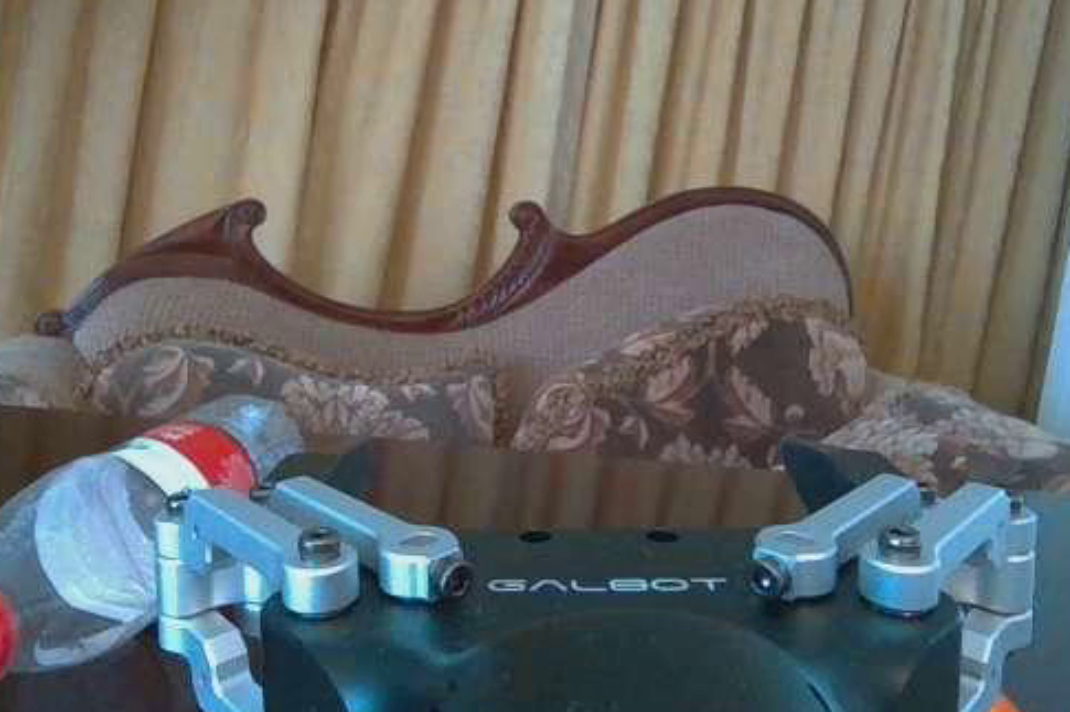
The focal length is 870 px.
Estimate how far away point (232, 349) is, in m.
1.470
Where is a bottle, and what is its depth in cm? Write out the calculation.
Location: (54, 585)
Endpoints: (29, 487), (140, 626)
Span in pixels = √((140 − 29)² + (626 − 487)²) = 178 px
Actual span ≈ 6.6 cm
Distance = focal length × actual span / span in pixels = 870 × 6.6 / 178 = 32.3 cm
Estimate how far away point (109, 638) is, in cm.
30.8
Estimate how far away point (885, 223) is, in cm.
269.7
